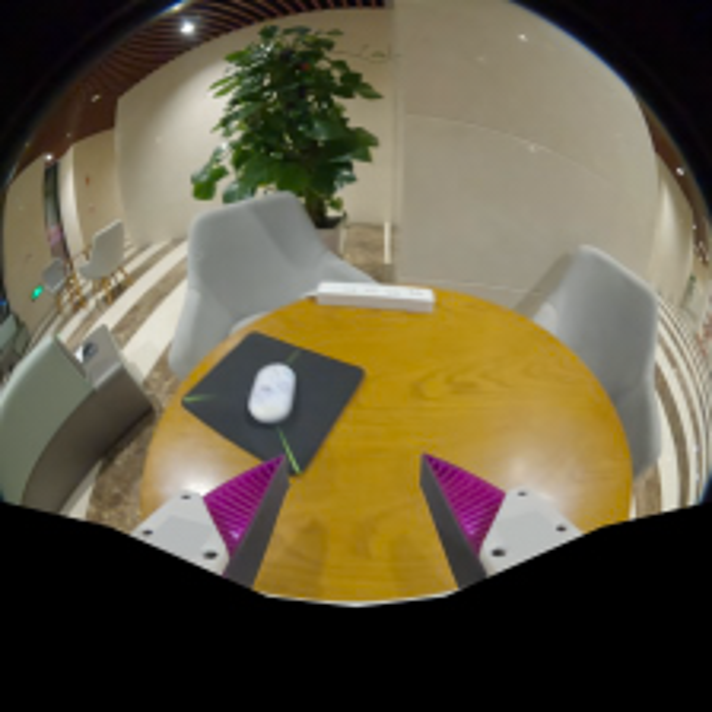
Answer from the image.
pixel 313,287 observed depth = 111 centimetres
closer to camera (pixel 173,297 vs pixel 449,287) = pixel 449,287
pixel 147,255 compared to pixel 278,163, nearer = pixel 278,163
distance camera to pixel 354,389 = 41 centimetres
